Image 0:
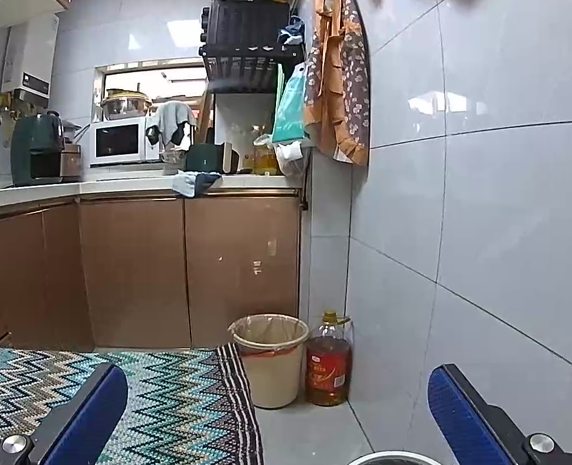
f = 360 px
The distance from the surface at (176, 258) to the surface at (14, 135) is 0.92 m.
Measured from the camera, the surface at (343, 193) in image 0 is 1.23 m away.
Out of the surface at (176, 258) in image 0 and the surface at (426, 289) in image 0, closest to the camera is the surface at (426, 289) in image 0.
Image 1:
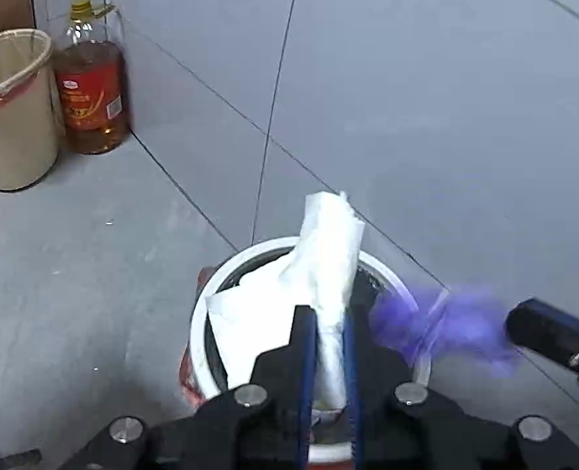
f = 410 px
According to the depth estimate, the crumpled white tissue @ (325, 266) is 0.13 m from the camera.
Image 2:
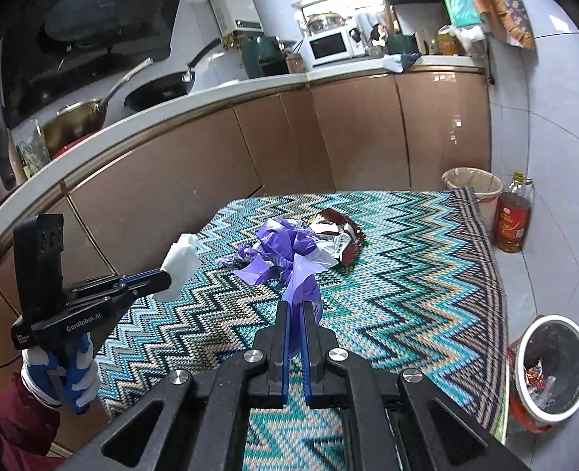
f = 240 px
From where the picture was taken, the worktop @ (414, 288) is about 0.25 m away.
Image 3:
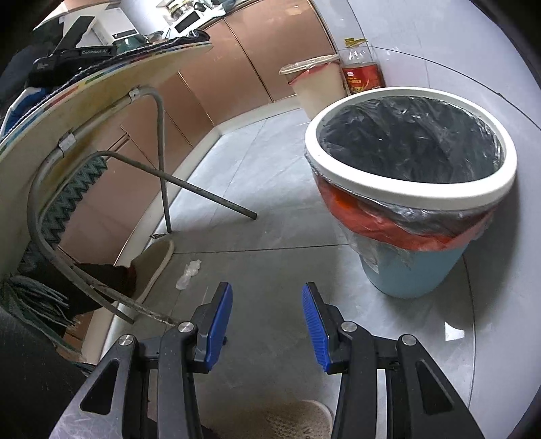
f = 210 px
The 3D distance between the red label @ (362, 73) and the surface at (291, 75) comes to 0.29 m.
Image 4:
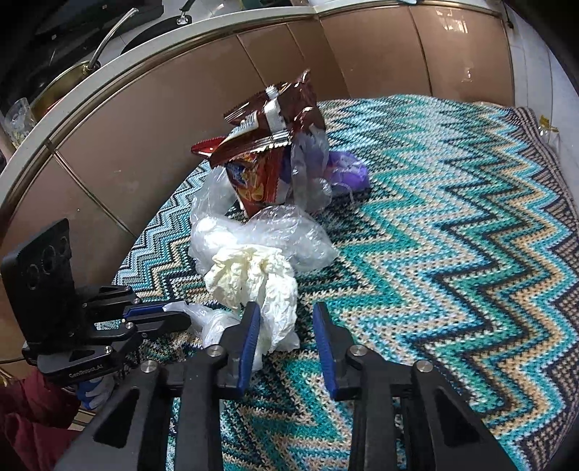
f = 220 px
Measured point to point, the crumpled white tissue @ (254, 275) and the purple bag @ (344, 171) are 0.11 m apart.
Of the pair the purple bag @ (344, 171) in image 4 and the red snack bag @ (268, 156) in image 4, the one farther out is the purple bag.
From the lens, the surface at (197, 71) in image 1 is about 0.57 m away.
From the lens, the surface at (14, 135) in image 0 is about 1.18 m away.
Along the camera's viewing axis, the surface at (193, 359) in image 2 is 0.26 m out.
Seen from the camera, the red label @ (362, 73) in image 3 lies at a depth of 0.56 m.
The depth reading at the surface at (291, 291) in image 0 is 1.45 m.
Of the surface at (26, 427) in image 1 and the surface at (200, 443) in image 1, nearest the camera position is the surface at (200, 443) in image 1.
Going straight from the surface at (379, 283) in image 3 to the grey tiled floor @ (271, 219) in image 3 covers 0.34 m.
